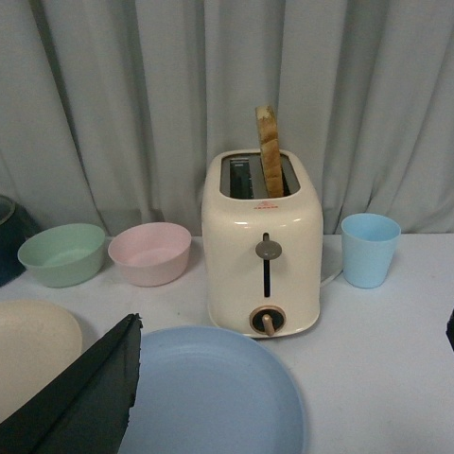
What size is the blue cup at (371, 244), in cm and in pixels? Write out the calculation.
Physical span ≈ 10.1 cm
Endpoints: (371, 214), (371, 288)
Apparent span = 288 − 214 = 74 px
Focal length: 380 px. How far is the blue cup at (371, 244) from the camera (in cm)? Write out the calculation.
Distance from the camera = focal length × physical span / apparent span = 380 × 10.1 / 74 = 51.9 cm
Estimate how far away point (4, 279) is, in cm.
53.7
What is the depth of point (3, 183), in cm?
57.4
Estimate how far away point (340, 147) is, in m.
0.532
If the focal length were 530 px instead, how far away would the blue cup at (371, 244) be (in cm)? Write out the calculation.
Distance from the camera = focal length × physical span / apparent span = 530 × 10.1 / 74 = 72.3 cm
